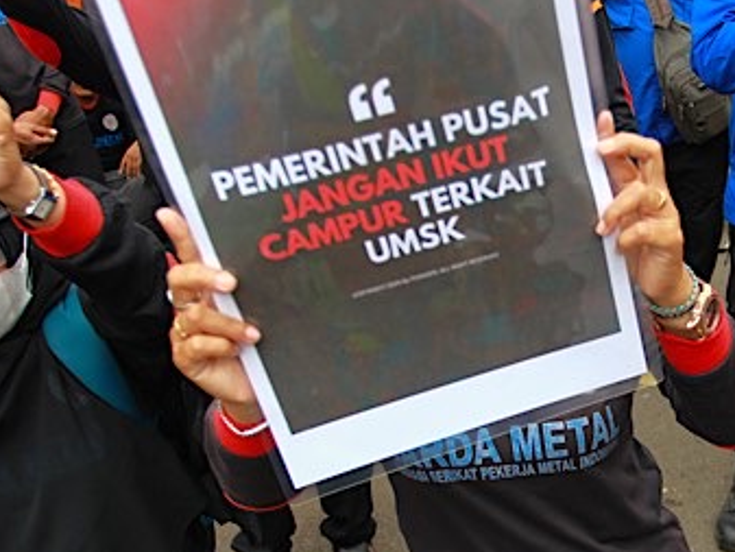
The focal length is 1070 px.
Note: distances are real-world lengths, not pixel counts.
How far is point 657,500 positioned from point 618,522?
0.13m

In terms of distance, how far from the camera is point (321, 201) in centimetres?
119

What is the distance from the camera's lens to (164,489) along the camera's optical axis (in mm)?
2033

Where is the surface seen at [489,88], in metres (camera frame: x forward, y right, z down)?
(1.14, 0.13, -0.20)

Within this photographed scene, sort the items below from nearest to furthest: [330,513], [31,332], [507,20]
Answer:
[507,20] < [31,332] < [330,513]

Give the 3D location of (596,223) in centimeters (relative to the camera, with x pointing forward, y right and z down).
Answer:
(121, 26, -6)

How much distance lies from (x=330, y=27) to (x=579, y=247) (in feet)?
1.21

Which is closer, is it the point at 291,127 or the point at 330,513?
the point at 291,127

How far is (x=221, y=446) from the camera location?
161 centimetres

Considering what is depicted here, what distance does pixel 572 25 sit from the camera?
1115mm

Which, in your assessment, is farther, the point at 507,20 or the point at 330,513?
the point at 330,513

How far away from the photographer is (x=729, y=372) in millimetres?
1470

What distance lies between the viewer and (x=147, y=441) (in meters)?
2.01

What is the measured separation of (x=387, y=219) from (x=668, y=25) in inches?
112

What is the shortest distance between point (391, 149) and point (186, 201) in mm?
221

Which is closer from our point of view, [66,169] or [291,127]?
[291,127]

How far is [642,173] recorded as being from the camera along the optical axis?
1.25 meters

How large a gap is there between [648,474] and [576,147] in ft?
2.80

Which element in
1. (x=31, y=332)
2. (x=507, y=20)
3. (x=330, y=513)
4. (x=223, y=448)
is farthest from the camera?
(x=330, y=513)

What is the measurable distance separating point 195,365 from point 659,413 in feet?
10.1

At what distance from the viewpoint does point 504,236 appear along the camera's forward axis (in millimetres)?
1210

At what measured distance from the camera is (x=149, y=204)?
2417 millimetres

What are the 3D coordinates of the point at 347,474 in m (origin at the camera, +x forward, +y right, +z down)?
(1.33, -0.02, 0.24)
